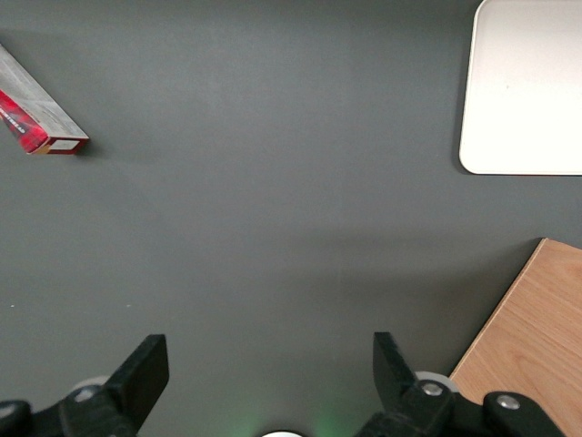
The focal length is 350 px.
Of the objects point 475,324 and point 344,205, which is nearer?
point 344,205

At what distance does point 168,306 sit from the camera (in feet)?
2.108

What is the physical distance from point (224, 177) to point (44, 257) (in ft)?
1.165

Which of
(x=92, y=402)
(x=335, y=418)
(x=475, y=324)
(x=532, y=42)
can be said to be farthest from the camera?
(x=335, y=418)

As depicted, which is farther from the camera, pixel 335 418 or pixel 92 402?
pixel 335 418

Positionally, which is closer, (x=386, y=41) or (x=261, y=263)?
(x=386, y=41)

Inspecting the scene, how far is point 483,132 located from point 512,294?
0.928 ft

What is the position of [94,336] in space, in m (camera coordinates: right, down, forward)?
(-0.374, 0.212, 0.657)

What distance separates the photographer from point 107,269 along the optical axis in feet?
2.052

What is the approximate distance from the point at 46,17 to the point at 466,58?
640mm

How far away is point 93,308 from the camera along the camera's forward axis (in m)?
0.644

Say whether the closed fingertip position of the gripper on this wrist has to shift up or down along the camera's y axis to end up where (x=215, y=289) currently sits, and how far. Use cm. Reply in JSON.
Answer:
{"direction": "down", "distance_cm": 6.6}

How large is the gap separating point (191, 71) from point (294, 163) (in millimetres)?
214

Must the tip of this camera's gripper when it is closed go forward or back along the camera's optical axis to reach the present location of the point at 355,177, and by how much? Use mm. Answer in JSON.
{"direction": "forward", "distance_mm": 422}

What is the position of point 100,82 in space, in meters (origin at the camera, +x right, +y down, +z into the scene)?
(-0.304, -0.222, 0.552)

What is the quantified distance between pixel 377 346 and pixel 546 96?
1.970 ft

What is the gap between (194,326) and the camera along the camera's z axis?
0.652 m

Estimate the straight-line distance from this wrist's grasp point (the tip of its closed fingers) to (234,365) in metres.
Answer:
0.562

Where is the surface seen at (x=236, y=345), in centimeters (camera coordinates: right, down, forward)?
(-10.7, 22.9, 66.1)

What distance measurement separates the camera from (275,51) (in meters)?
0.540

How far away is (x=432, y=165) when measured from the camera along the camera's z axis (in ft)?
1.900

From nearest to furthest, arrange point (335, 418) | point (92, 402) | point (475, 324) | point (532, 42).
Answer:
1. point (92, 402)
2. point (532, 42)
3. point (475, 324)
4. point (335, 418)

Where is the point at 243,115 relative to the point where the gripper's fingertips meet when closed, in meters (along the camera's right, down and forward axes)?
(-0.068, -0.225, 0.399)

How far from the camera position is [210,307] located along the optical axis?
64.2 cm

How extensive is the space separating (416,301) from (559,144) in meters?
0.348

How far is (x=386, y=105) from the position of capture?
55.8 cm

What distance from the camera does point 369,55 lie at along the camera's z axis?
1.773 ft
